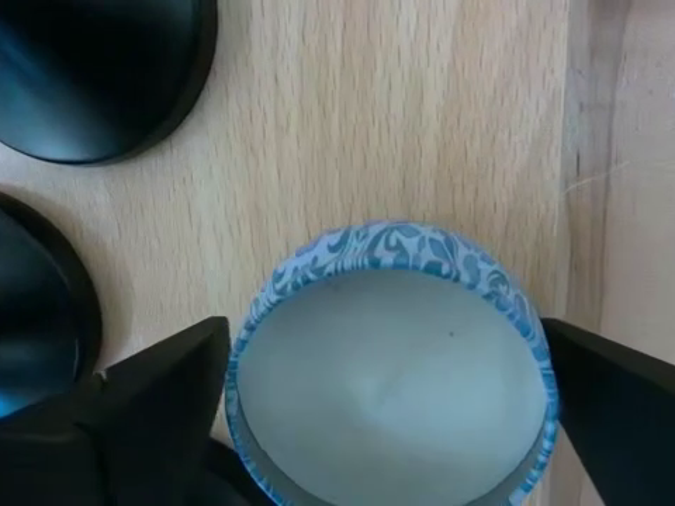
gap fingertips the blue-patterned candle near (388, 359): 2cm
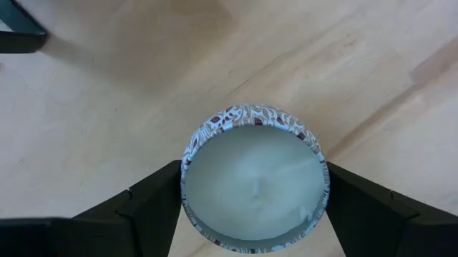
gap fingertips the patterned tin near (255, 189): 2cm
